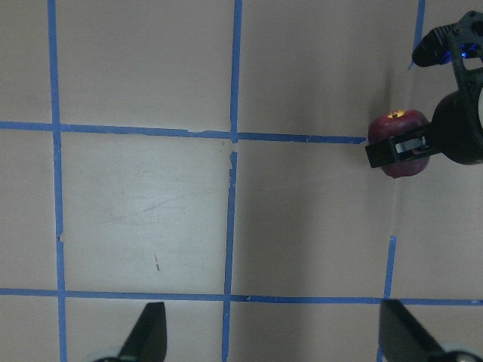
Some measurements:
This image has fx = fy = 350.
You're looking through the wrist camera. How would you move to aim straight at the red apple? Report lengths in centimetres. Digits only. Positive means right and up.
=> (+17.4, +10.0)
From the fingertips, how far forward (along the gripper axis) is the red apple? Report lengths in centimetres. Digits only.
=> 28.5
